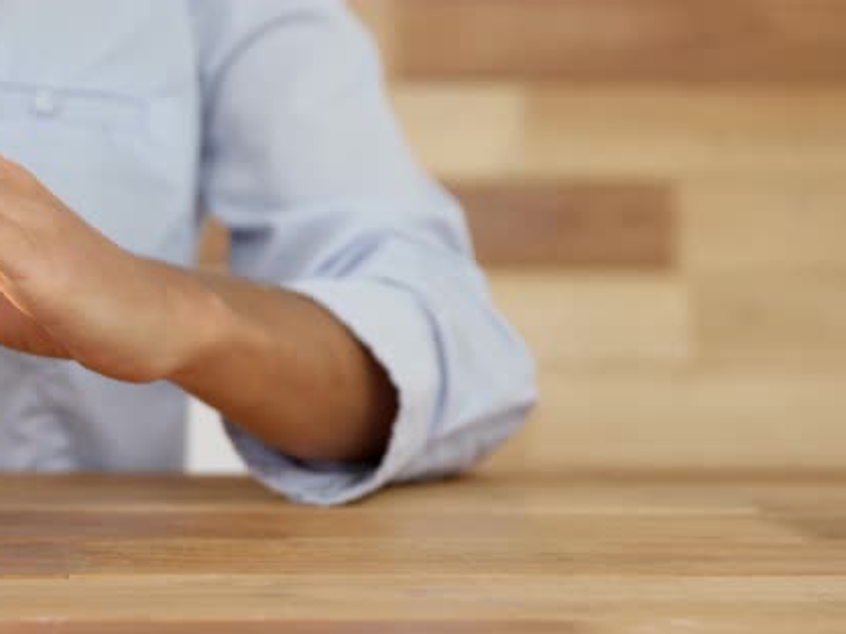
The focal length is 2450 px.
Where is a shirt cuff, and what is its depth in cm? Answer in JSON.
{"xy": [405, 372], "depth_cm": 120.2}
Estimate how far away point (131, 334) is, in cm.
102.1
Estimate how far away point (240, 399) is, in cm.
115.9
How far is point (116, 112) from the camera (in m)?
1.38
